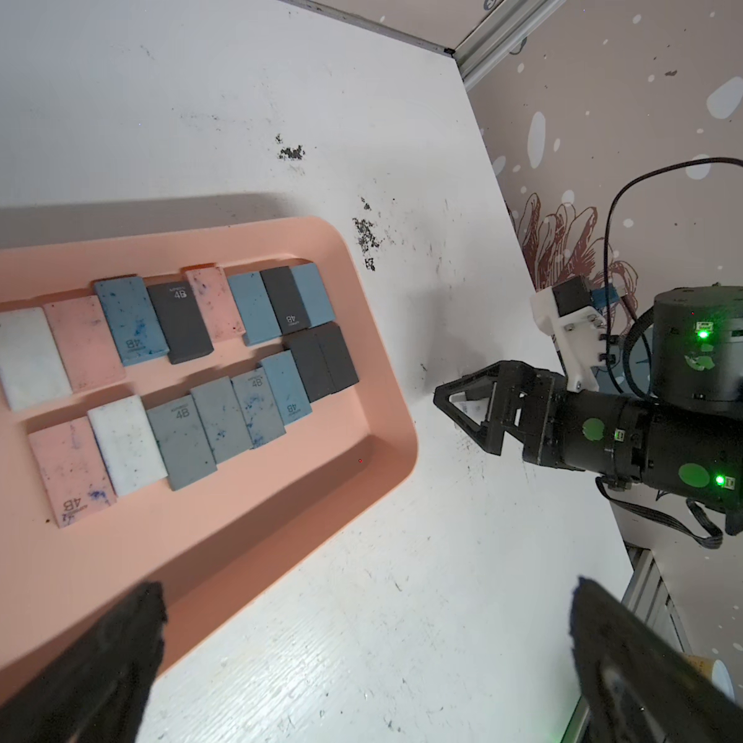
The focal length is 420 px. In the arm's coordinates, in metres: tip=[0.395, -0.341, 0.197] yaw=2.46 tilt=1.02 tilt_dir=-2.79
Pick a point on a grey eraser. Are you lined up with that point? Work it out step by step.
Grey eraser: at (182, 441)
Where the gripper would land, going straight down: (154, 558)
Gap right in the image: about 0.002 m
Gap up in the image: about 0.056 m
Image right, in the arm's axes = (cos(yaw), sin(yaw)) = (cos(2.46), sin(2.46)) = (-0.777, 0.630)
Image up, in the arm's axes = (-sin(yaw), cos(yaw)) = (-0.630, -0.777)
Move = gap right * image right + gap up * image up = 0.002 * (-0.777, 0.630) + 0.056 * (-0.630, -0.777) = (-0.037, -0.042) m
Goal = tip + move = (0.395, -0.341) + (-0.037, -0.042) = (0.358, -0.383) m
Length of the move = sqrt((-0.037)^2 + (-0.042)^2) = 0.056 m
Lined up (within 0.02 m)? 0.056 >= 0.02, so no
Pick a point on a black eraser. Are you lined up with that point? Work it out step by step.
Black eraser: at (179, 316)
Where the gripper would land, going straight down: (154, 558)
Gap right in the image: about -0.010 m, after correcting for the viewing angle (in raw pixels, the point is right of the landing spot)
Gap up in the image: about 0.125 m
Image right, in the arm's axes = (cos(yaw), sin(yaw)) = (cos(2.46), sin(2.46)) = (-0.777, 0.630)
Image up, in the arm's axes = (-sin(yaw), cos(yaw)) = (-0.630, -0.777)
Move = gap right * image right + gap up * image up = -0.010 * (-0.777, 0.630) + 0.125 * (-0.630, -0.777) = (-0.071, -0.103) m
Goal = tip + move = (0.395, -0.341) + (-0.071, -0.103) = (0.324, -0.444) m
Length of the move = sqrt((-0.071)^2 + (-0.103)^2) = 0.125 m
Lined up (within 0.02 m)? 0.125 >= 0.02, so no
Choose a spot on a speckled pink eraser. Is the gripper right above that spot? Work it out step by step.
Speckled pink eraser: at (71, 472)
Where the gripper would land, going straight down: (154, 558)
Gap right in the image: about -0.046 m
Gap up in the image: about 0.037 m
Image right, in the arm's axes = (cos(yaw), sin(yaw)) = (cos(2.46), sin(2.46)) = (-0.777, 0.630)
Image up, in the arm's axes = (-sin(yaw), cos(yaw)) = (-0.630, -0.777)
Move = gap right * image right + gap up * image up = -0.046 * (-0.777, 0.630) + 0.037 * (-0.630, -0.777) = (0.012, -0.058) m
Goal = tip + move = (0.395, -0.341) + (0.012, -0.058) = (0.407, -0.399) m
Length of the move = sqrt(0.012^2 + (-0.058)^2) = 0.059 m
Lined up (within 0.02 m)? 0.059 >= 0.02, so no
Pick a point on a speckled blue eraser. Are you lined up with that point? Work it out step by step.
Speckled blue eraser: at (131, 318)
Where the gripper would land, going straight down: (154, 558)
Gap right in the image: about -0.034 m
Gap up in the image: about 0.117 m
Image right, in the arm's axes = (cos(yaw), sin(yaw)) = (cos(2.46), sin(2.46)) = (-0.777, 0.630)
Image up, in the arm's axes = (-sin(yaw), cos(yaw)) = (-0.630, -0.777)
Move = gap right * image right + gap up * image up = -0.034 * (-0.777, 0.630) + 0.117 * (-0.630, -0.777) = (-0.047, -0.112) m
Goal = tip + move = (0.395, -0.341) + (-0.047, -0.112) = (0.348, -0.453) m
Length of the move = sqrt((-0.047)^2 + (-0.112)^2) = 0.121 m
Lined up (within 0.02 m)? 0.121 >= 0.02, so no
